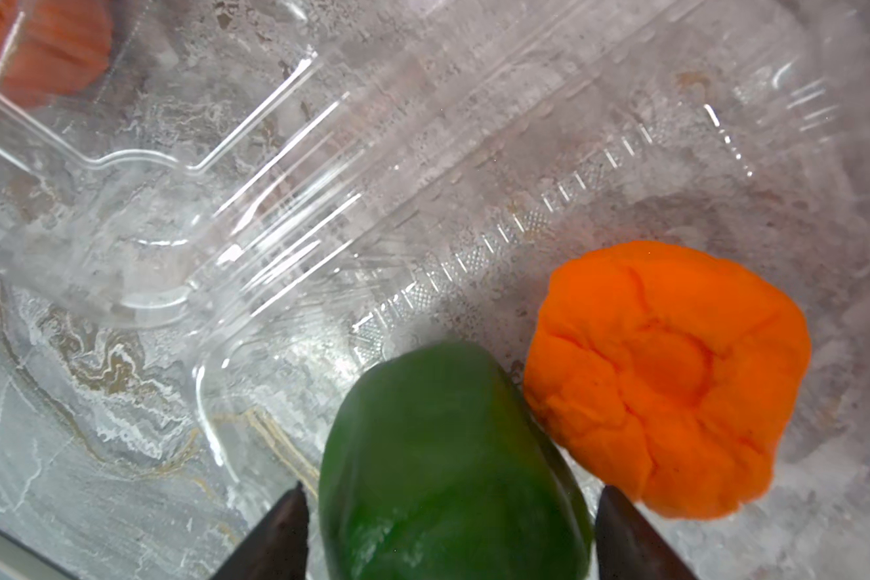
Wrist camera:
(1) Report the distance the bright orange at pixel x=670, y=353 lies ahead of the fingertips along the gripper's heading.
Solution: 0.6 inches
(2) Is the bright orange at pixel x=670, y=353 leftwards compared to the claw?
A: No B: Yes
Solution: A
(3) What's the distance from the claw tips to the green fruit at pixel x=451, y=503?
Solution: 0.3 inches
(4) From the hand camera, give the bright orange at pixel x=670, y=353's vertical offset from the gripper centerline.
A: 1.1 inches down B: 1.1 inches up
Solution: B
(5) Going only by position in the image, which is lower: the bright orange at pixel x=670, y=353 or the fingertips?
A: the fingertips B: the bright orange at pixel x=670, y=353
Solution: A
